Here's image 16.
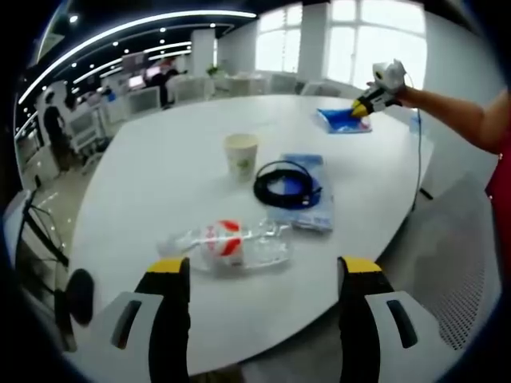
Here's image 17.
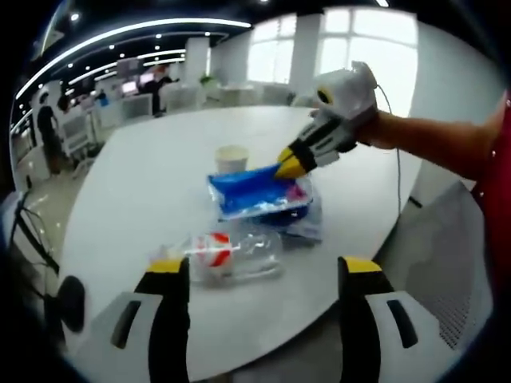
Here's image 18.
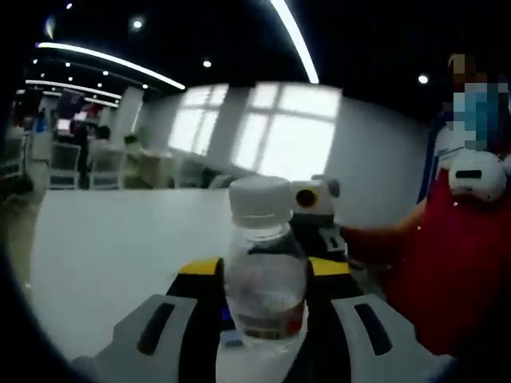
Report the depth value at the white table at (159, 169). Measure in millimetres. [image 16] 372
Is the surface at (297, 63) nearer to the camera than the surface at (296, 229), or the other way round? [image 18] surface at (296, 229)
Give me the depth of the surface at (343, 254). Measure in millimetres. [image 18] 167
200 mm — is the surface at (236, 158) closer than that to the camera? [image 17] No.
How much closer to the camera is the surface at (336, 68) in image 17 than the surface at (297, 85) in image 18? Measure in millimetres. 557
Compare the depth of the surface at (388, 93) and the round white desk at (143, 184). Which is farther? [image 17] surface at (388, 93)
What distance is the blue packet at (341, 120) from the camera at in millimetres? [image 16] 340
